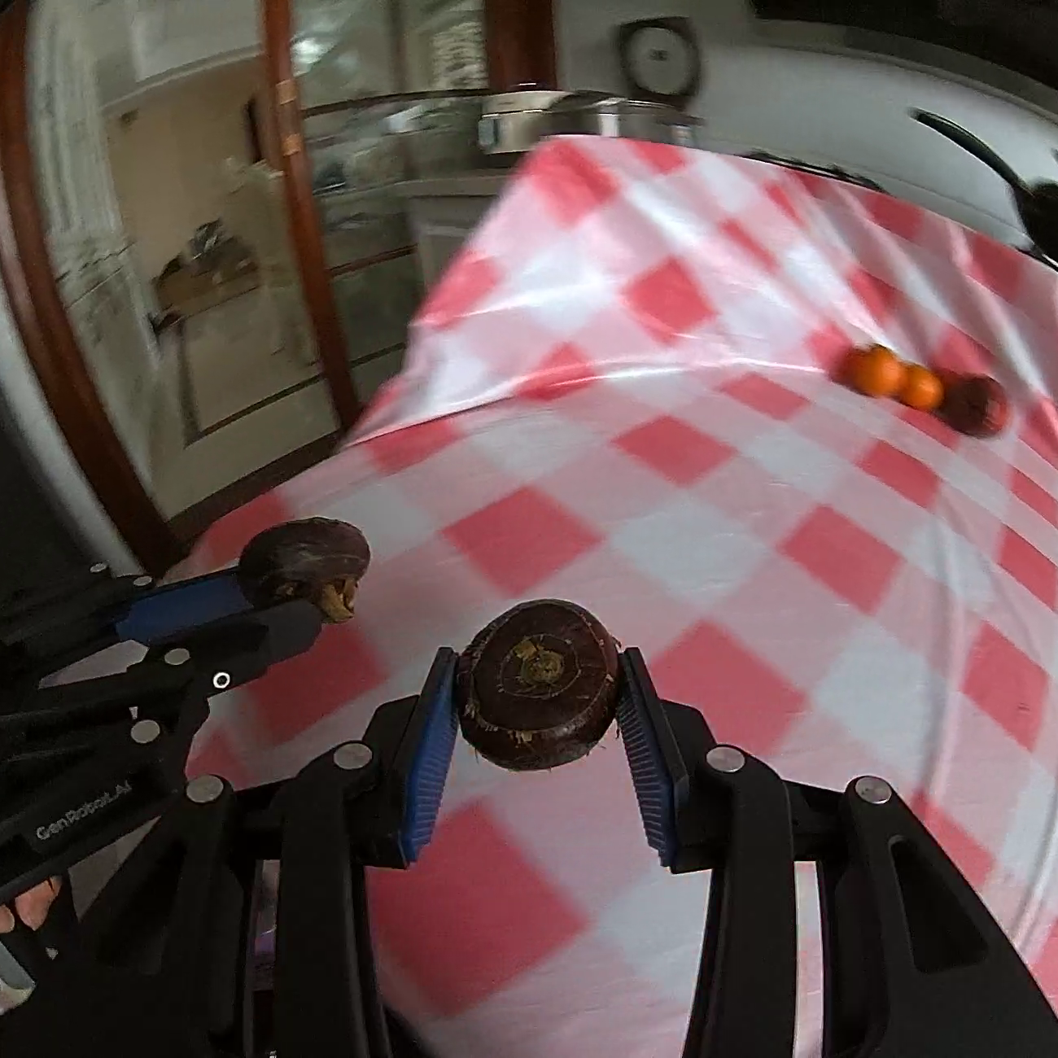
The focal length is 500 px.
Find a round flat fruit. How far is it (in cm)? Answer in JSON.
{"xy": [536, 694], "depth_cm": 10.2}
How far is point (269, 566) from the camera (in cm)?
12.6
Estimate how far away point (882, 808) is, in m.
0.06
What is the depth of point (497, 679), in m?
0.11
